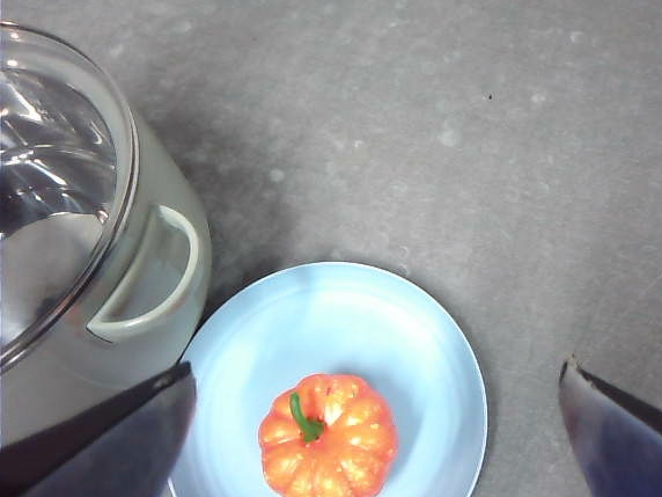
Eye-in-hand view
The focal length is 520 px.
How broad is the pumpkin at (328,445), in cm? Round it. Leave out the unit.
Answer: 8
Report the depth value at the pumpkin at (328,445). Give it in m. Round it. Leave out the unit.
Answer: 0.28
